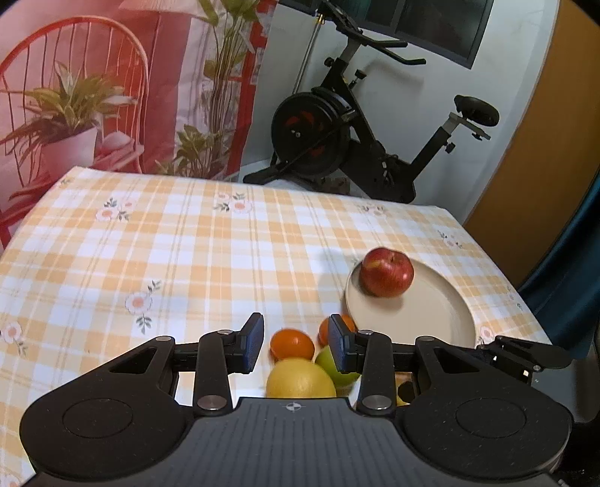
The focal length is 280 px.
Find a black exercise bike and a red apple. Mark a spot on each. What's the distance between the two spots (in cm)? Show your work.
Black exercise bike: pixel (313, 144), depth ~ 133.2 cm
Red apple: pixel (386, 274), depth ~ 31.5 cm
Offset in the image plane ~ 57.9 cm
Depth offset = 133.2 - 31.5 = 101.7 cm
Distance = sqrt(offset in the image plane**2 + depth offset**2) = sqrt(57.9**2 + 101.7**2) = 117.0 cm
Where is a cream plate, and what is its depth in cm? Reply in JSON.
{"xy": [432, 308], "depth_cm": 35.6}
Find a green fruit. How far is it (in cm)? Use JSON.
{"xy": [351, 379], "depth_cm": 22.9}
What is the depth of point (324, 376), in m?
0.210
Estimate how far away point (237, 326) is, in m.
0.278
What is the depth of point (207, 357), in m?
0.083
